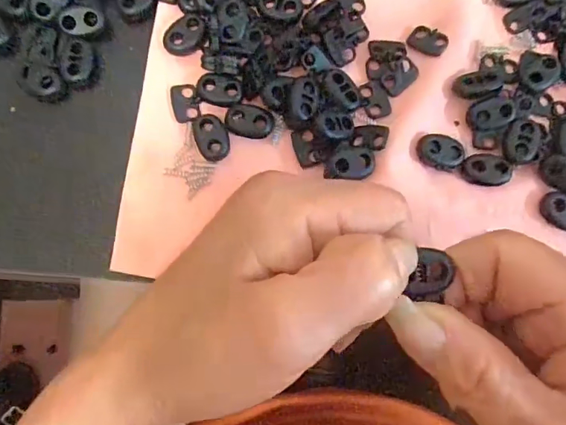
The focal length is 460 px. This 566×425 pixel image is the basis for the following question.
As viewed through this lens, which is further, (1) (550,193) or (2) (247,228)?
(1) (550,193)

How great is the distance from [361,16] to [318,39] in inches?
1.04

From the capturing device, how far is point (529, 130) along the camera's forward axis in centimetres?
21.0

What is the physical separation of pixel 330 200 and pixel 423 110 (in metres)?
0.097

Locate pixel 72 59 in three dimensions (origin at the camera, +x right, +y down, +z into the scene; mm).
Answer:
(-98, -71, 213)

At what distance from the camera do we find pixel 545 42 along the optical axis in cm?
22.1

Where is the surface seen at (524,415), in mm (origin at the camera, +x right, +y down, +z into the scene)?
(68, 57, 129)

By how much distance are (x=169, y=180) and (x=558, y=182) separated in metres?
0.176

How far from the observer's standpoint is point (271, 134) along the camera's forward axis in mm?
211

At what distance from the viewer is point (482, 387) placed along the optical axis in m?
0.134

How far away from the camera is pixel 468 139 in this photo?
214mm

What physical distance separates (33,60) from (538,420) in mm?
239

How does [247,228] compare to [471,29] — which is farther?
[471,29]

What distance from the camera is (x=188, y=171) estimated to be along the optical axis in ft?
0.679

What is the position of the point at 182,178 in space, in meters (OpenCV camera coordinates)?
(-0.045, -0.015, 0.206)

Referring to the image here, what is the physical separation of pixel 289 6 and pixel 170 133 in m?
0.083

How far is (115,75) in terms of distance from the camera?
216 millimetres

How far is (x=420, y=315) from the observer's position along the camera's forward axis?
142 mm

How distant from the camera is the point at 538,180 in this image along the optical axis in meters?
0.209

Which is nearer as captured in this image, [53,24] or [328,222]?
[328,222]
